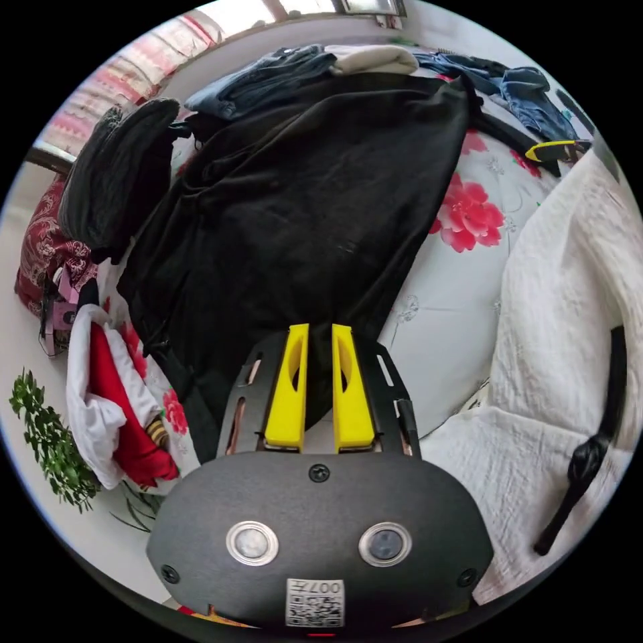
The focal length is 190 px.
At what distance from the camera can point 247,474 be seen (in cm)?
4.4

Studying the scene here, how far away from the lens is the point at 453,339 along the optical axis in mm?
168

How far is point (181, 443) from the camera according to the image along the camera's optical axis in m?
0.254

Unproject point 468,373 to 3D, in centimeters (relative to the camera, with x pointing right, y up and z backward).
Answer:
(15.7, -5.1, -16.5)

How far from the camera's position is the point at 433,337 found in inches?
6.78

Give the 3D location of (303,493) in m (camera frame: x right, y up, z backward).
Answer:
(-0.006, -0.047, -0.041)

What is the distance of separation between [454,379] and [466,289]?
0.098 metres

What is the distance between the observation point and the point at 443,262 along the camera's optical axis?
16.8cm

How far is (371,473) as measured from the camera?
4.5 centimetres

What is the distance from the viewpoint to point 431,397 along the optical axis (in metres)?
0.177

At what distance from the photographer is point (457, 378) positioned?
6.66 inches

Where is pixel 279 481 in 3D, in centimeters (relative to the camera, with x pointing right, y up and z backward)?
(-1.3, -4.5, -4.3)

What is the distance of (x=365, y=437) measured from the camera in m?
0.062

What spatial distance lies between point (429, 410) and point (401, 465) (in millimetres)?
168

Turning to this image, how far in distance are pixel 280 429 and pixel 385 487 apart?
0.042m

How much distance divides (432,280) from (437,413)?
14.7 centimetres

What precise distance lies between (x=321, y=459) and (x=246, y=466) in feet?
0.078
